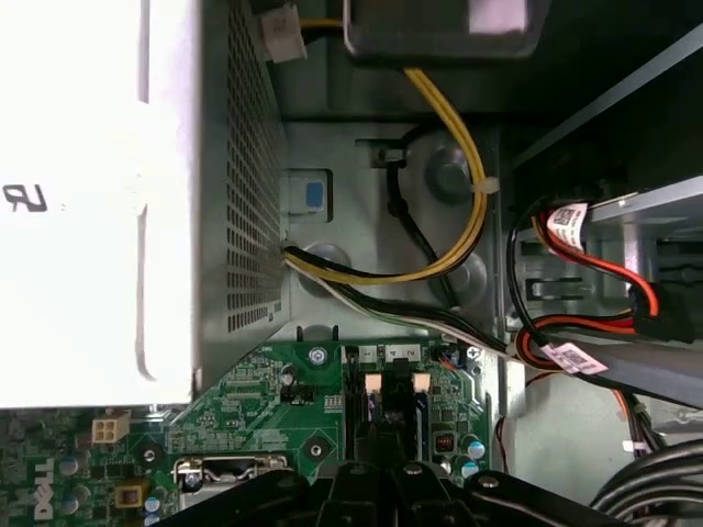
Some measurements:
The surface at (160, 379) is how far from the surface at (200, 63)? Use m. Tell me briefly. distance from the surface at (200, 63) to the surface at (160, 379) is roughly 0.046 m
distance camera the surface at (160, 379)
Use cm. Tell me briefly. Along the camera's viewing axis, the surface at (160, 379) is 6.0 cm out.
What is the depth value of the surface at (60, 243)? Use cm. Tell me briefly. In this image, the depth of the surface at (60, 243) is roughly 6.0 cm.
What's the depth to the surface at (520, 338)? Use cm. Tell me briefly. The surface at (520, 338) is at a depth of 18.3 cm.
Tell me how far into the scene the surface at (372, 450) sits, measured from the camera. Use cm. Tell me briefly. From the lens, the surface at (372, 450) is about 13.0 cm away.
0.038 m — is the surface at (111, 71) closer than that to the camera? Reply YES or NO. NO.
